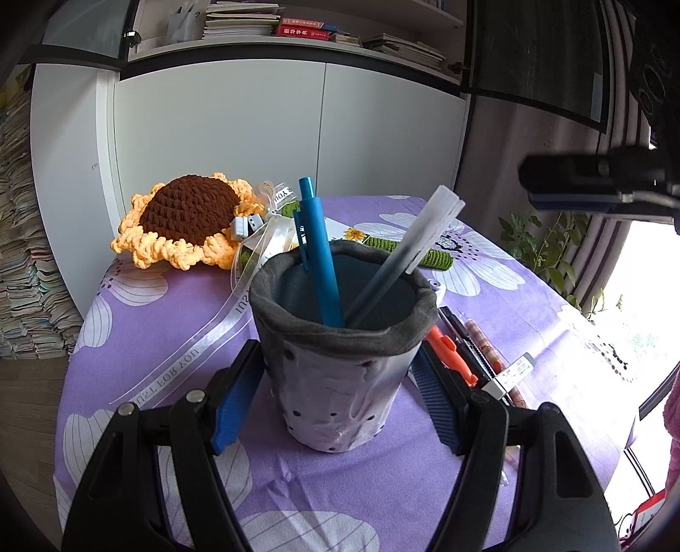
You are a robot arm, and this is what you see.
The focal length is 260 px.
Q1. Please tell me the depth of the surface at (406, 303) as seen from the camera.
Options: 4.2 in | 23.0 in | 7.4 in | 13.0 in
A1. 4.2 in

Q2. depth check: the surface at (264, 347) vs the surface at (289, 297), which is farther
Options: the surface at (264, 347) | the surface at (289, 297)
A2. the surface at (289, 297)

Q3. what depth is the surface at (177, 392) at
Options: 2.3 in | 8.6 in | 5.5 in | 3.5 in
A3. 5.5 in

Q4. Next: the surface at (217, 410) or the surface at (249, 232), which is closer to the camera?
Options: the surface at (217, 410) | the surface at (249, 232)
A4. the surface at (217, 410)

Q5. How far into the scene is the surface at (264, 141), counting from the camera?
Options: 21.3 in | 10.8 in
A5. 21.3 in

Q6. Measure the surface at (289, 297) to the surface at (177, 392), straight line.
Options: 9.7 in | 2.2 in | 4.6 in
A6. 4.6 in

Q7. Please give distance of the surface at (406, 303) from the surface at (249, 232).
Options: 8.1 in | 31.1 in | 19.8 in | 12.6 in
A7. 8.1 in

